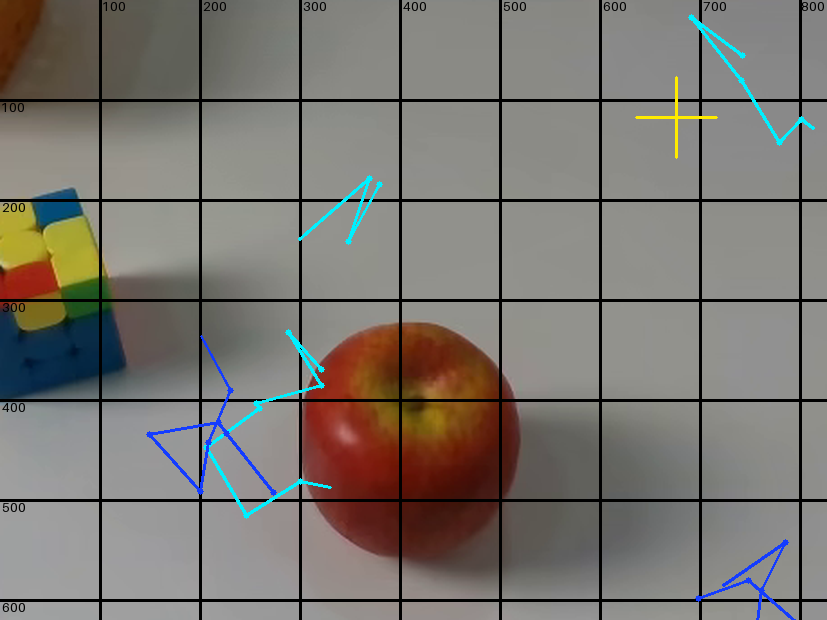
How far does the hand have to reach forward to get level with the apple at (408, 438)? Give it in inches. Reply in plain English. The forward offset of the apple at (408, 438) from the gripper's fingertips along the gripper's pointing direction is 8.2 inches.
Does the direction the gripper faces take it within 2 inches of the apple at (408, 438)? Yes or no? No.
